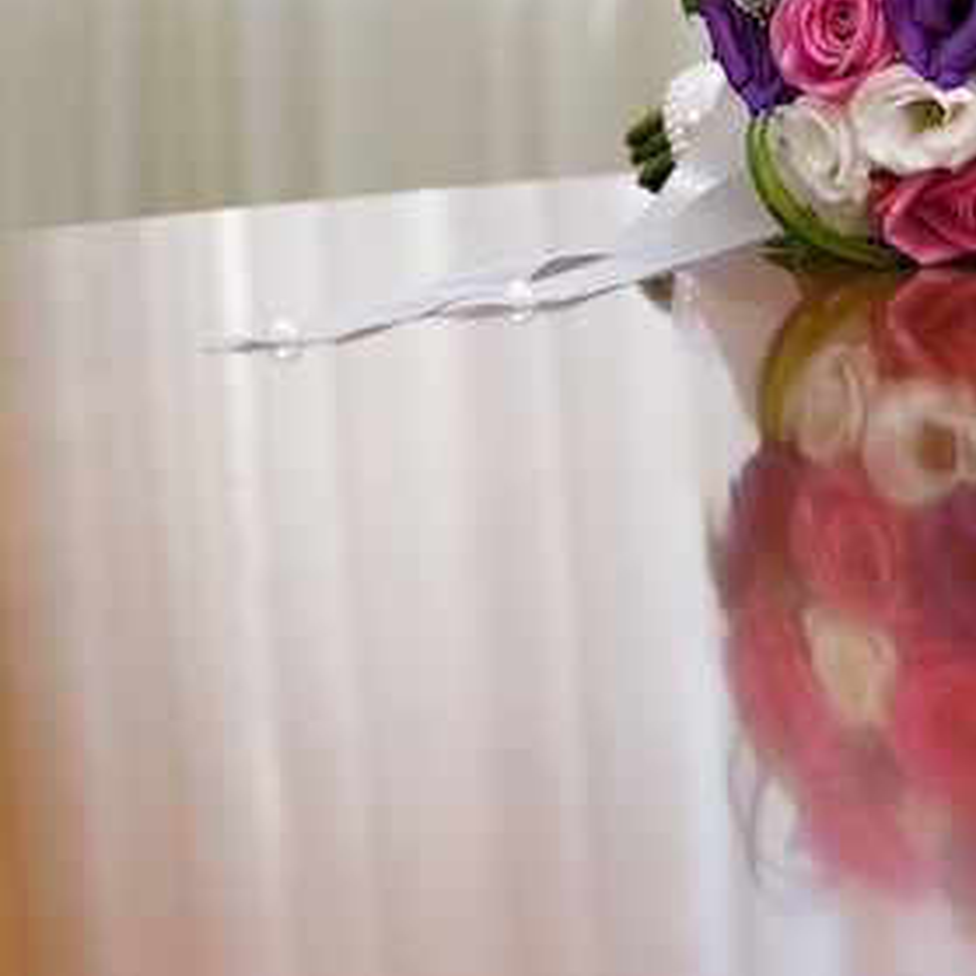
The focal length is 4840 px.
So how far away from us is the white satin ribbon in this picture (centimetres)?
around 163 cm

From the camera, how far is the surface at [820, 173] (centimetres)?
around 161 cm

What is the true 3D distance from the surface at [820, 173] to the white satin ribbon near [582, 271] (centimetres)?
around 9 cm

